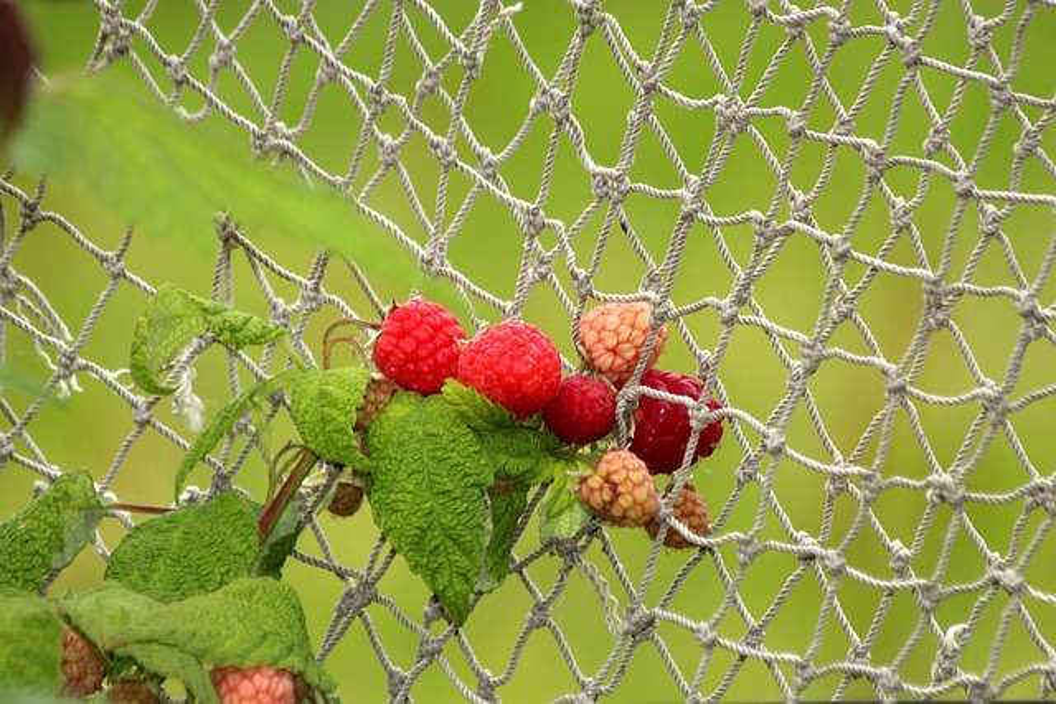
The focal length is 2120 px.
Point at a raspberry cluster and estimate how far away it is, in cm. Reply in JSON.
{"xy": [570, 398], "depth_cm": 38.7}
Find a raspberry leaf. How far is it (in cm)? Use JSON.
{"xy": [431, 493], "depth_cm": 37.7}
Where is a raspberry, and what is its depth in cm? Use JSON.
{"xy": [512, 366], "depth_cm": 38.1}
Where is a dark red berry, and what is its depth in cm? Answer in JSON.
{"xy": [670, 422], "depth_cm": 39.2}
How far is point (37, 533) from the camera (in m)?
0.398
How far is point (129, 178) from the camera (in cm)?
18.3
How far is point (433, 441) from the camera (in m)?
0.381
